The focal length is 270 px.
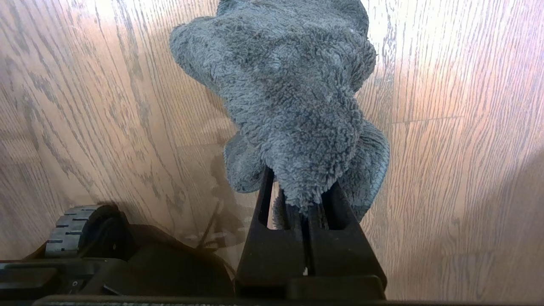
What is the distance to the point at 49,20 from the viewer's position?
40.0 centimetres

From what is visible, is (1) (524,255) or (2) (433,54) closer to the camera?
(2) (433,54)

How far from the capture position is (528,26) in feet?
1.30

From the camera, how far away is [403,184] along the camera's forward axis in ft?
1.65

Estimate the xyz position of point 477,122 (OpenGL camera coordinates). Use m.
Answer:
(0.345, 0.059, -0.456)

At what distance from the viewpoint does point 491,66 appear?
0.42 meters

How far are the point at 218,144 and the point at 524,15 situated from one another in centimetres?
50.6

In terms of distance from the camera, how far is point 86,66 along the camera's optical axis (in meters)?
0.43

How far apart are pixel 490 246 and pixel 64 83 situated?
86.2 cm

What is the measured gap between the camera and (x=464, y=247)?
56.8cm

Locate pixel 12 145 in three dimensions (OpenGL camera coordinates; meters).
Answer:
(-0.467, 0.022, -0.479)

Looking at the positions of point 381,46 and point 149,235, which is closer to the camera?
point 381,46

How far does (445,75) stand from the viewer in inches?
16.65

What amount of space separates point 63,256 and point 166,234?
0.18m

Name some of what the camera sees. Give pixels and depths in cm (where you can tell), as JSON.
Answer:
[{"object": "floor", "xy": [446, 148], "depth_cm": 47.4}, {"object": "dark grey-teal cloth", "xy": [289, 85]}]

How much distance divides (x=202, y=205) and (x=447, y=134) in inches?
18.14

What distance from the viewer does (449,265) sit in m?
0.59
